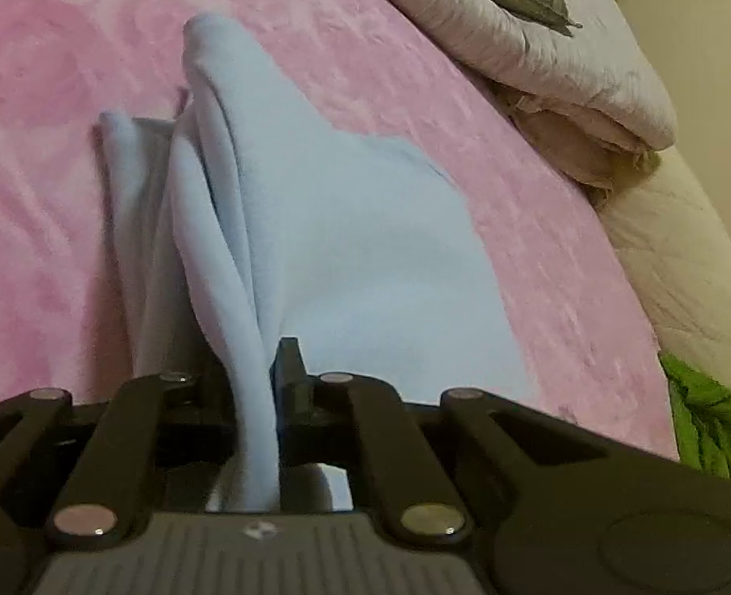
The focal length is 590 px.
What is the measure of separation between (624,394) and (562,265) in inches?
7.56

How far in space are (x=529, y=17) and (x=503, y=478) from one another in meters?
1.015

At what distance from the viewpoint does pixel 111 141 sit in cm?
19.8

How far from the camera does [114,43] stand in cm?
23.9

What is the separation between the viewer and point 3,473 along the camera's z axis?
0.203 ft

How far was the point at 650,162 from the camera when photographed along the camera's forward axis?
1.252 m

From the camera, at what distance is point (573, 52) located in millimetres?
953

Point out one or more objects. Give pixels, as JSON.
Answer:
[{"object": "blue garment", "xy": [350, 256]}]

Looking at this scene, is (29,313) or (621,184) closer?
(29,313)

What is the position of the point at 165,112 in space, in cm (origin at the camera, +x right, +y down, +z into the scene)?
(-9.0, -8.4, 24.5)

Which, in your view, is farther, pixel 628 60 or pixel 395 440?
pixel 628 60

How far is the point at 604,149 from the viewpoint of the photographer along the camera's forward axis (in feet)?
3.954

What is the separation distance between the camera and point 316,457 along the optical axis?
0.107 metres

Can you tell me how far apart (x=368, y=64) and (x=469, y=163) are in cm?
16.5

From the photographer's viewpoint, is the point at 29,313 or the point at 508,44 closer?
the point at 29,313

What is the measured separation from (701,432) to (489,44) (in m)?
0.774

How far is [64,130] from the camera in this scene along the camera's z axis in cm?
19.0

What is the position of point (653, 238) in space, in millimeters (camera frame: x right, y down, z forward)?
(648, -108, 1195)
